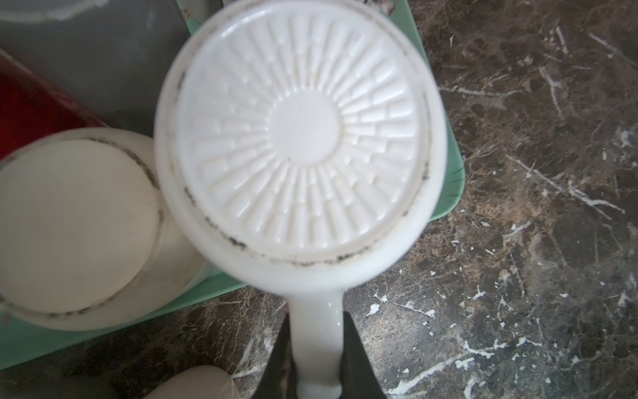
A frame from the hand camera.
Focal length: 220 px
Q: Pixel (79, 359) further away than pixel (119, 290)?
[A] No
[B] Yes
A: [B]
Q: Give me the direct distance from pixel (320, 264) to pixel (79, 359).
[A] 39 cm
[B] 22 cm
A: [B]
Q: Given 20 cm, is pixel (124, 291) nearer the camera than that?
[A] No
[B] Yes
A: [B]
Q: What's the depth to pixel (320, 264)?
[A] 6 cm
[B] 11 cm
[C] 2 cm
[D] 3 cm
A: [A]
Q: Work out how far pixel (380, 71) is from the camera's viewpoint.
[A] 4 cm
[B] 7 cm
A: [B]
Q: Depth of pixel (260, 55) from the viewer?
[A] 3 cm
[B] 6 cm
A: [B]
